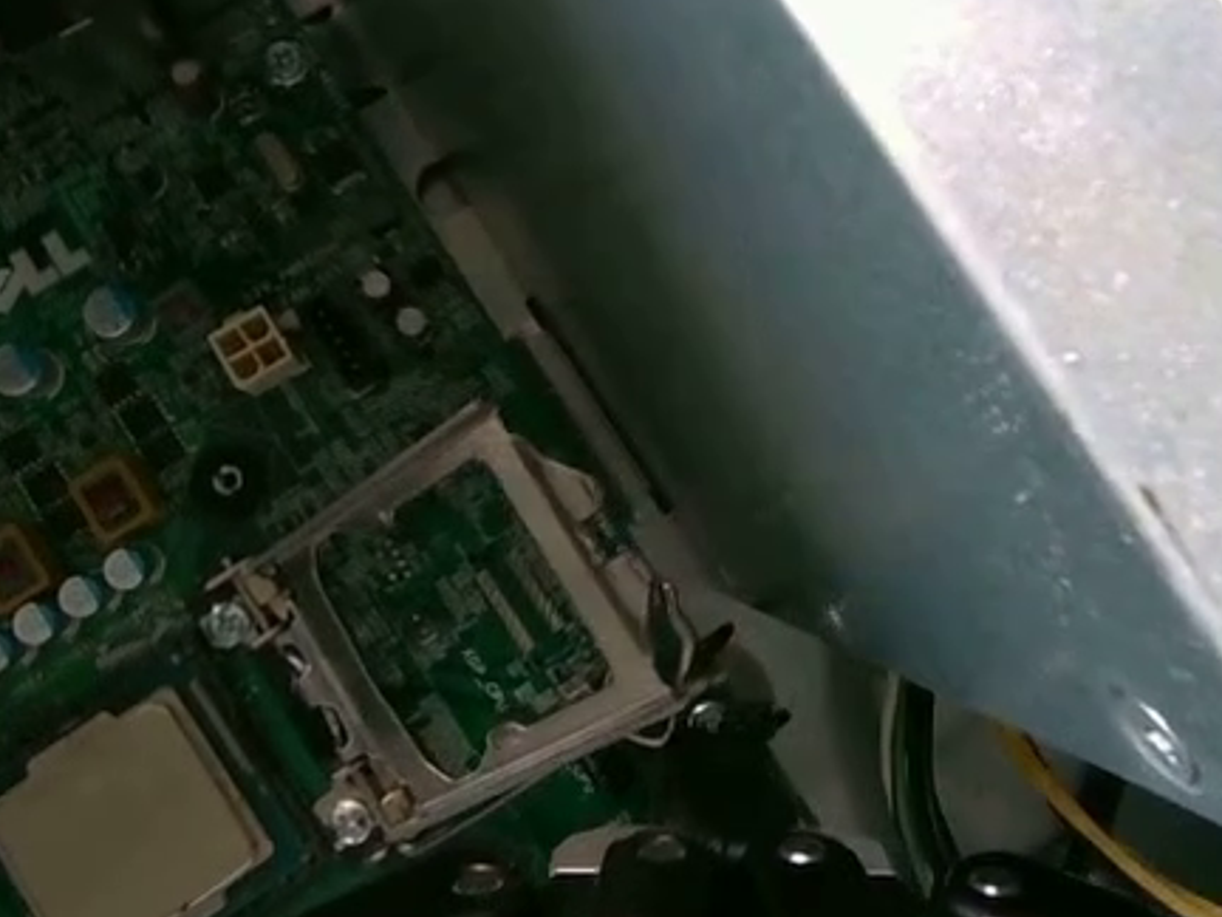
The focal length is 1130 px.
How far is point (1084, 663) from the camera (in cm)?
6.5
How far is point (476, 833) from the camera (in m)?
0.17
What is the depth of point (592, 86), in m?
0.09
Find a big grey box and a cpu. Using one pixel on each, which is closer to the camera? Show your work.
Big grey box: pixel (1008, 185), depth ≈ 5.2 cm
Cpu: pixel (117, 833), depth ≈ 16.5 cm
Depths: 5.2 < 16.5
Closer to the camera: big grey box
